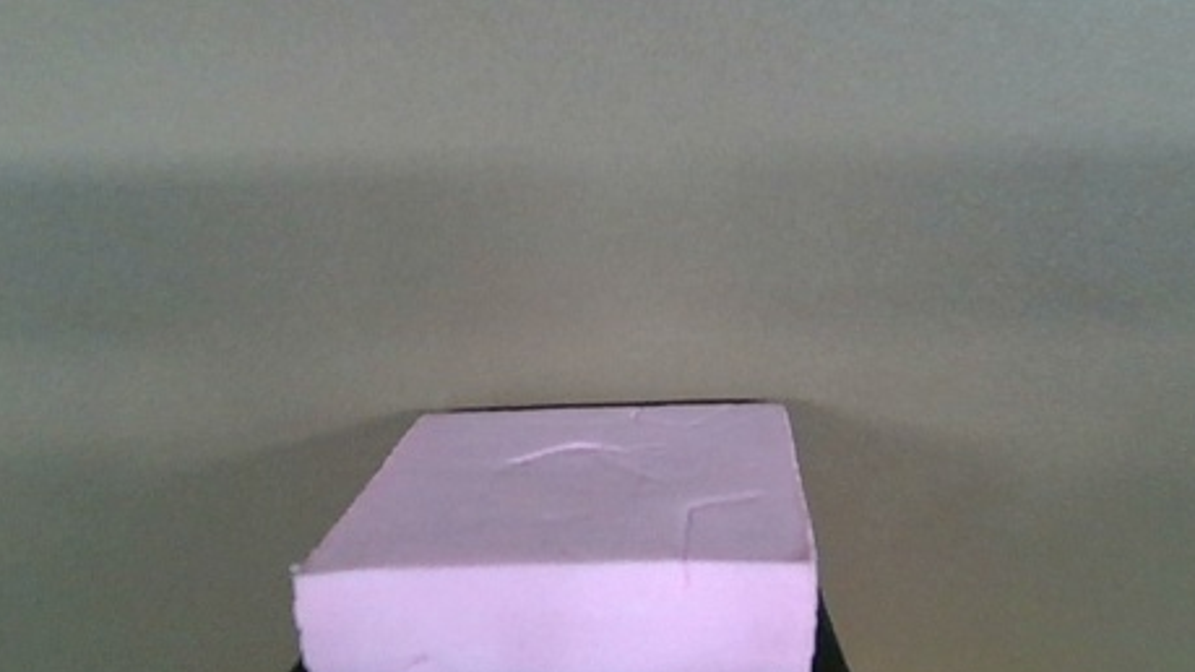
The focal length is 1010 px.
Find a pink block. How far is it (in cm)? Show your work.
Pixel: (555, 613)
Opposite edges: (300, 638), (813, 638)
Size in the image = 813 - 300 = 513 px
Physical size ~ 6.0 cm
Depth = focal length * physical size / size in the image = 1010 * 6.0 / 513 = 11.8 cm
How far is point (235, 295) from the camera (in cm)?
17.9
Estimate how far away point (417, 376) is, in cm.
18.2
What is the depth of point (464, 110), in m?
0.171
